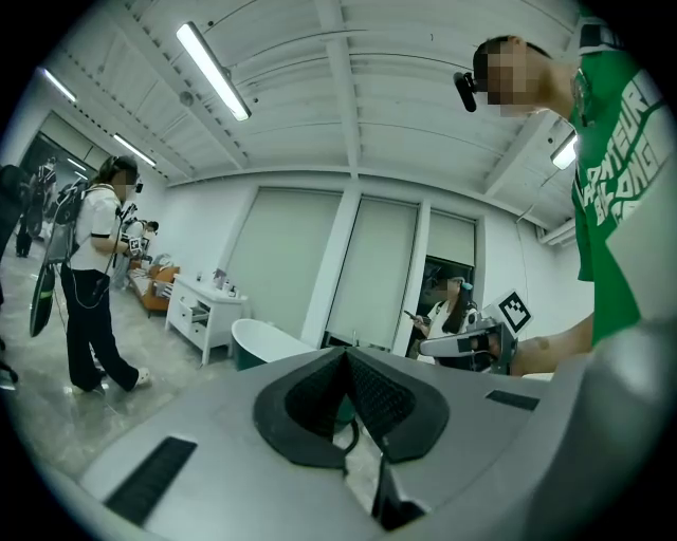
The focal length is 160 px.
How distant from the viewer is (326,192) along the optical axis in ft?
7.233

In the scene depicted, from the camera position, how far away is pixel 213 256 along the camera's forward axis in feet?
6.811

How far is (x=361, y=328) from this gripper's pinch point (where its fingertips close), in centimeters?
175.8

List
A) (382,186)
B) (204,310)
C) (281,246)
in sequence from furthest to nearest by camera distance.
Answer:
(281,246)
(382,186)
(204,310)

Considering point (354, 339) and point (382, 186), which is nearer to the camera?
point (354, 339)

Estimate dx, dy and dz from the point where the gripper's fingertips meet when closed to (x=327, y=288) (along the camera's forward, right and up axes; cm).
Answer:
(162.3, -15.9, -15.3)

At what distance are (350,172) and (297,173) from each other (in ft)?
2.790

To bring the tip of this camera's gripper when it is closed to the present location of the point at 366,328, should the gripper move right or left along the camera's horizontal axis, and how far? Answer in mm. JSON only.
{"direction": "right", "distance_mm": 278}

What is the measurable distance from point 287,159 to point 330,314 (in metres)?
2.323

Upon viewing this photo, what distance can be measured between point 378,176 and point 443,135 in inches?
37.15

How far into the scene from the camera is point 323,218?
2.121 metres

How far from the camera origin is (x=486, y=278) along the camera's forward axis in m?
1.431

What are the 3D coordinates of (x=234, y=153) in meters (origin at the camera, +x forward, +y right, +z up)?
(1.885, -1.665, 1.821)

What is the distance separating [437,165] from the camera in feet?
4.999

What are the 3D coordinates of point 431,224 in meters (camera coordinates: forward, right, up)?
(1.881, 1.168, 0.597)

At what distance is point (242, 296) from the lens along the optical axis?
183.9cm

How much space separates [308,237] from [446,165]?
1.951 metres

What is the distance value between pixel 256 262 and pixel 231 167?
195.9 centimetres

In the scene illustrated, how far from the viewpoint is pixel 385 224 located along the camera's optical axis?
1968mm

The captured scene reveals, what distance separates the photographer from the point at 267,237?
2193 millimetres

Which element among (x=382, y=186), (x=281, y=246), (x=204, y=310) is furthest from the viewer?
(x=281, y=246)

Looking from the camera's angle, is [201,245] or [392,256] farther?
[201,245]

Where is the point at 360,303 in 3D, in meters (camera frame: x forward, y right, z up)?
(1.807, 0.218, -0.388)

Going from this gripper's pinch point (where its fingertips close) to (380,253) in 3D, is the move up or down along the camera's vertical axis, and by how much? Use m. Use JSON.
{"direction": "up", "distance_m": 0.262}

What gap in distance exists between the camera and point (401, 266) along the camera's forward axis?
1824mm

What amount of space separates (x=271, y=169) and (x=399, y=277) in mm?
2399
